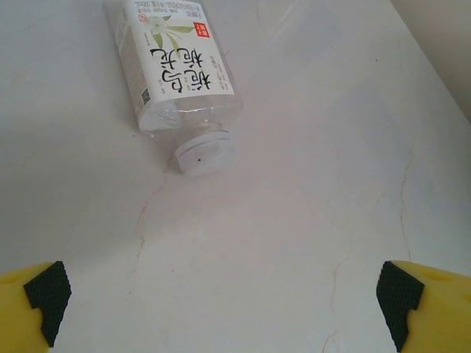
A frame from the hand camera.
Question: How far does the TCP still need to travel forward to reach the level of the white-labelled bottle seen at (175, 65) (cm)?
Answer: 14.4 centimetres.

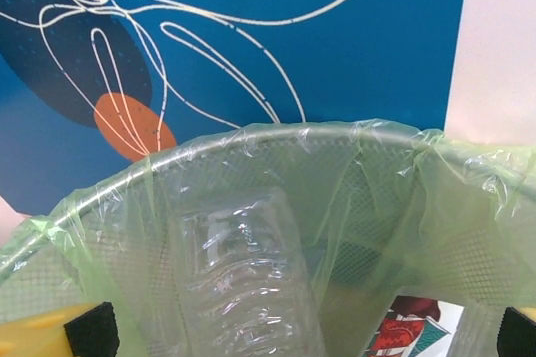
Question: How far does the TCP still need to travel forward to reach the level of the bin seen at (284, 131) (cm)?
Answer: 11.8 centimetres.

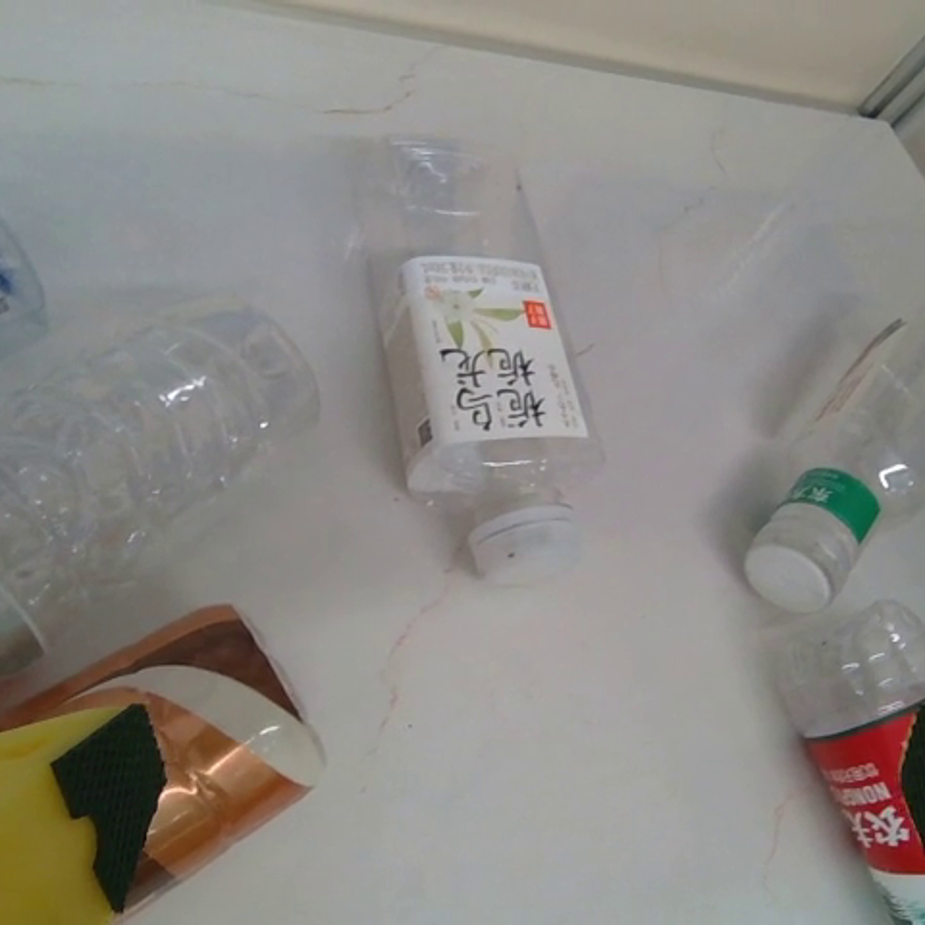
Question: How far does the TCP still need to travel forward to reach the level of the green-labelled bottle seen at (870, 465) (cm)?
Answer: 24.0 centimetres.

